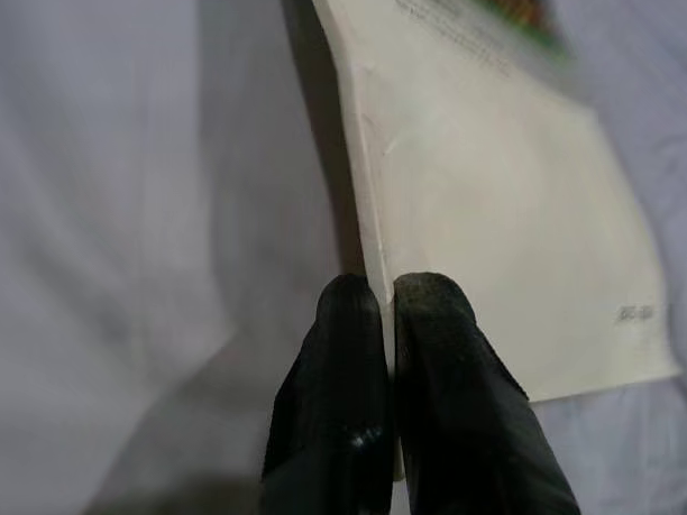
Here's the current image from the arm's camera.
<question>What's the camera's distance to the spot at pixel (x=115, y=470), in inches? Roughly is fine.</question>
<answer>4 in</answer>
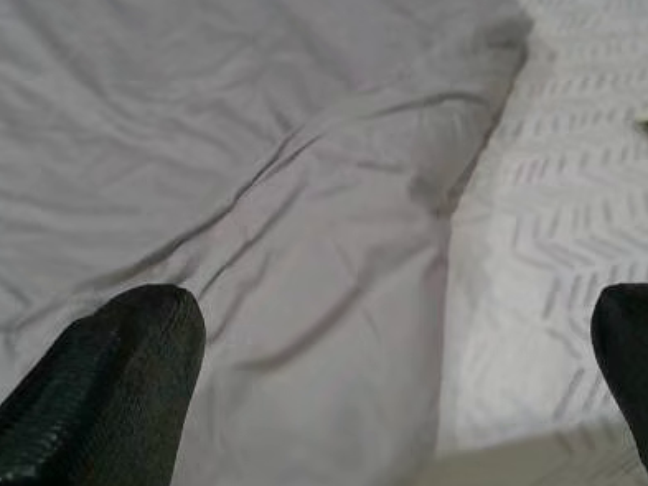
<question>What's the camera's distance to the spot at pixel (x=408, y=195), in inches? Roughly is fine.</question>
<answer>18 in</answer>
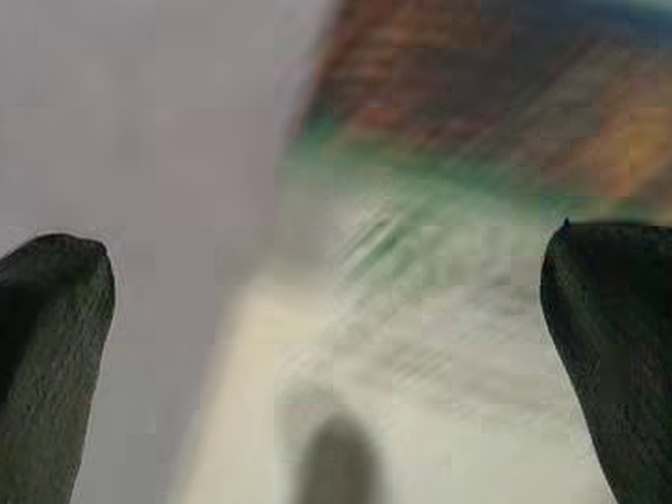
<question>What's the camera's distance to the spot at pixel (x=622, y=139), in inches? Roughly is fine.</question>
<answer>8 in</answer>
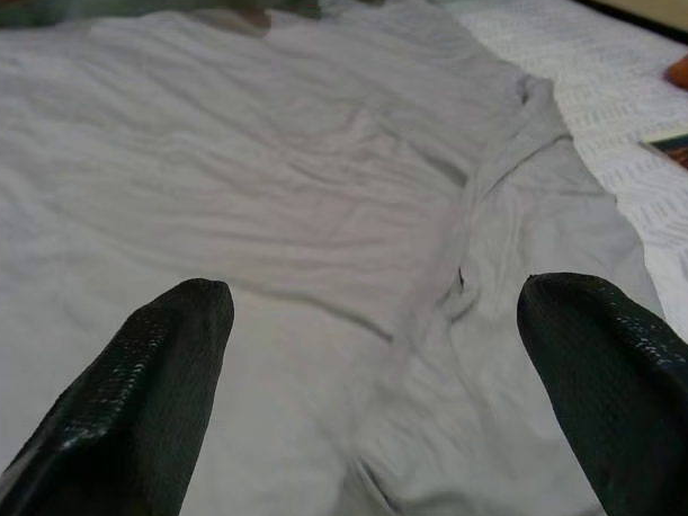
<question>What's the camera's distance to the spot at pixel (x=30, y=147), in inches? Roughly is fine.</question>
<answer>22 in</answer>
